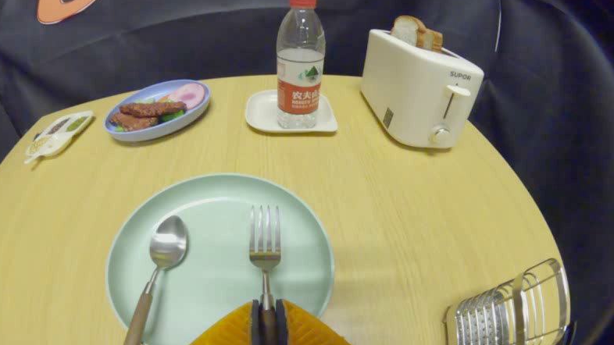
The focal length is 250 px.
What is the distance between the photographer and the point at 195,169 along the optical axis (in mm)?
308

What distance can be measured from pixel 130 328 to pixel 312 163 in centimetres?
29.3

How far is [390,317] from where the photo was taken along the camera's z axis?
0.18 meters

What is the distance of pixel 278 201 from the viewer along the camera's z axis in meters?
0.25

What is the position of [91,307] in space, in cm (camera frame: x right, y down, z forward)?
(-20.8, 14.9, 13.8)

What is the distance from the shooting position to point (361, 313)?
182mm

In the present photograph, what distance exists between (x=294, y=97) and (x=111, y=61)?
61.1 cm

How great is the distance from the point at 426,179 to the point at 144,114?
456 mm

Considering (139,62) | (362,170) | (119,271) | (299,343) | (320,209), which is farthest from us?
(139,62)

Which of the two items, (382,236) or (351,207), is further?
(351,207)

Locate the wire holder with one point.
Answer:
[507,319]

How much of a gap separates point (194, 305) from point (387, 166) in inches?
11.84

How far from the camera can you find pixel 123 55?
49.2 cm

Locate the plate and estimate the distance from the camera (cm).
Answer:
[214, 276], 19.4 cm

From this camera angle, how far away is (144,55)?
516 millimetres

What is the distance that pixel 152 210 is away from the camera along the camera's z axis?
223 millimetres

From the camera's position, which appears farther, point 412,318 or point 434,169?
point 434,169

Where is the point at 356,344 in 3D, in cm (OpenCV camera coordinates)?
(4.8, 16.0, 15.8)

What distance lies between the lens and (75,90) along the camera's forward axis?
0.49m
